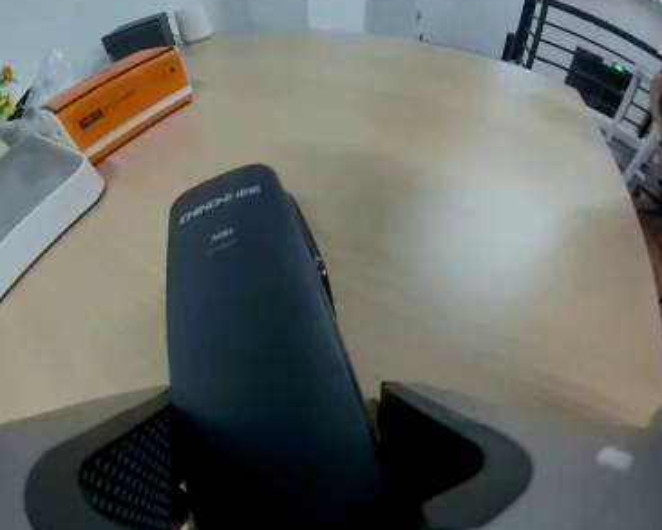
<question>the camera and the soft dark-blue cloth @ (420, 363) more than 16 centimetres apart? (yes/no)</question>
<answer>Soft dark-blue cloth not visible.</answer>
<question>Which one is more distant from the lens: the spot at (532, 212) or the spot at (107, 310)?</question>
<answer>spot at (532, 212)</answer>
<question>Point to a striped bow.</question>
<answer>No striped bow in this image.</answer>
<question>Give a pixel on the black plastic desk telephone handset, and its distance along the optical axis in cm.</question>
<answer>(250, 340), 9.4 centimetres</answer>
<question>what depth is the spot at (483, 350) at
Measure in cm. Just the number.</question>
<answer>12.7</answer>
